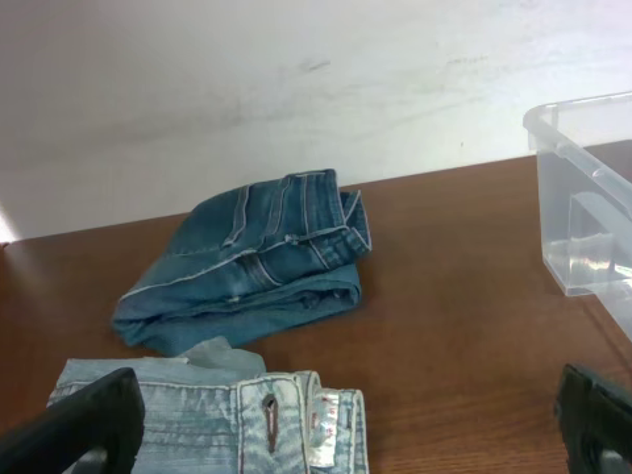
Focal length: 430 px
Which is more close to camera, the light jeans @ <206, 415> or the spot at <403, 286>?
Looks like the light jeans @ <206, 415>.
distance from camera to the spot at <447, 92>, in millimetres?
Its depth is about 562 millimetres.
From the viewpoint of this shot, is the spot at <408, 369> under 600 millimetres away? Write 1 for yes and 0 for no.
1
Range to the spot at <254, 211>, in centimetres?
Looks like 48 centimetres.
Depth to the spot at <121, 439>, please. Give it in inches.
That's 4 inches.
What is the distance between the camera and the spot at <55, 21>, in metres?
0.56 metres from the camera.
